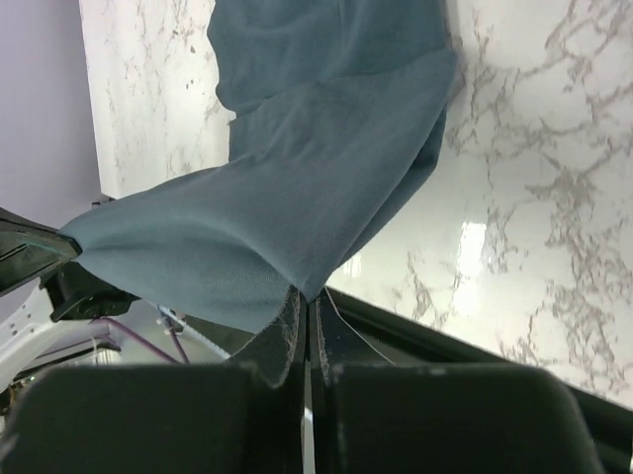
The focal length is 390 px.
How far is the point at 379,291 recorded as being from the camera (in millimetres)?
317

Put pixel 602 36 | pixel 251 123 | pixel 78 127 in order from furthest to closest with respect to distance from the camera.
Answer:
pixel 78 127 > pixel 251 123 > pixel 602 36

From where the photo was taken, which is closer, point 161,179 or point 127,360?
point 161,179

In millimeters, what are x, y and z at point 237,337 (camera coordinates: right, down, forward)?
(-93, 120, 468)

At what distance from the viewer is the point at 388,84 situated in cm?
25.6

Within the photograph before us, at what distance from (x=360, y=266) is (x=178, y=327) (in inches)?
14.62

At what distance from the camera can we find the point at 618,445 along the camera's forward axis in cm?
21.7

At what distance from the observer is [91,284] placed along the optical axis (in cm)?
45.6

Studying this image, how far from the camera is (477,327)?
26.4 cm

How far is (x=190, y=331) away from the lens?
21.80 inches

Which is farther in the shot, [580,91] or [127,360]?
[127,360]

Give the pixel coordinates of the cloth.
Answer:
(297, 188)

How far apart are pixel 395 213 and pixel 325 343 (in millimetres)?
176

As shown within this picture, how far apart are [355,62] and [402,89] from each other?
0.049 metres

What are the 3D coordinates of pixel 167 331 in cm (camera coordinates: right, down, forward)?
(-23.2, 14.8, 60.8)

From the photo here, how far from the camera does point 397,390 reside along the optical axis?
0.105 ft

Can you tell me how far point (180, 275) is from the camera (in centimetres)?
21.9

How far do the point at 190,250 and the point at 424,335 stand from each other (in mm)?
185
